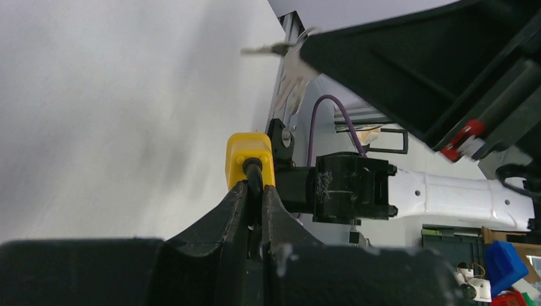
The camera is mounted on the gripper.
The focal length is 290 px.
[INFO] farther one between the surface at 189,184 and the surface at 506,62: the surface at 189,184
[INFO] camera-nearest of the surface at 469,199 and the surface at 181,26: the surface at 181,26
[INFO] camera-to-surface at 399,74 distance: 0.145 metres
